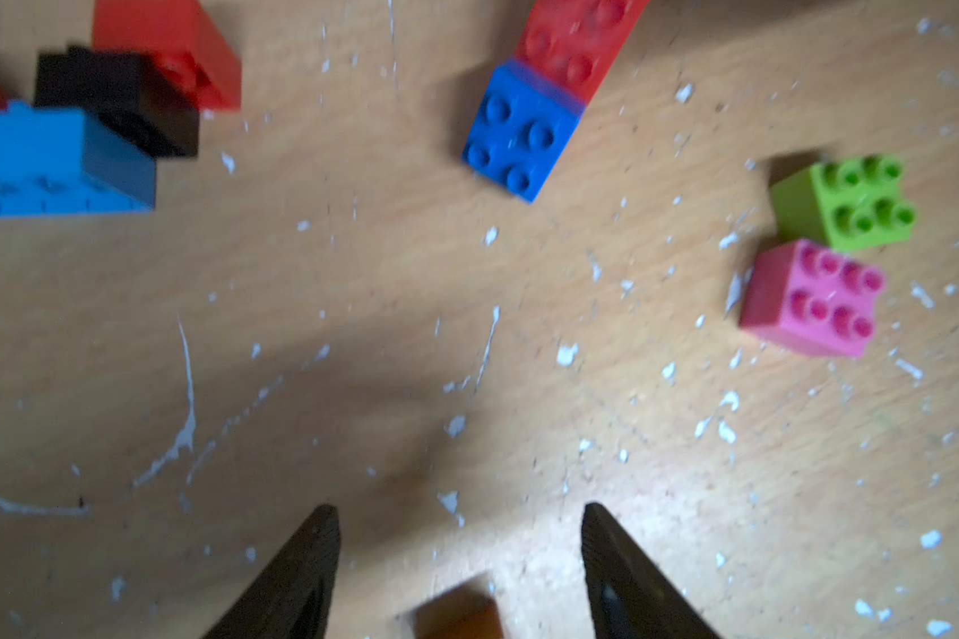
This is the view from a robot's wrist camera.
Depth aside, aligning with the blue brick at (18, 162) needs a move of 13.1 cm left and 7.3 cm up.
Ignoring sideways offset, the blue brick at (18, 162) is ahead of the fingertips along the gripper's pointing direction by 5.9 cm.
